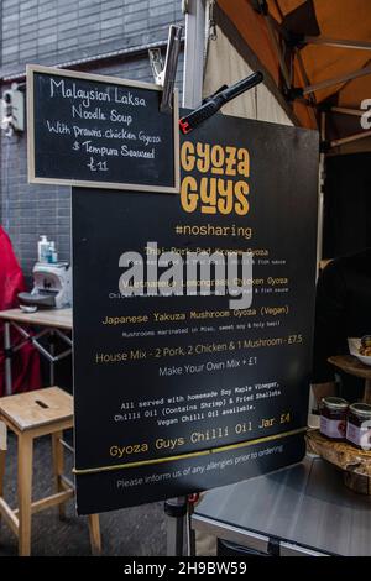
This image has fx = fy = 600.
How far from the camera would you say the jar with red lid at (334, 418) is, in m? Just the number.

1.31

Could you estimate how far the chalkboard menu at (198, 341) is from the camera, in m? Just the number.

1.24

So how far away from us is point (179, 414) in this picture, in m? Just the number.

1.23

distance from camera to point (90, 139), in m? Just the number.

1.12

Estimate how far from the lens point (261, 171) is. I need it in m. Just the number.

1.28

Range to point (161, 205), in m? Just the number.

1.19

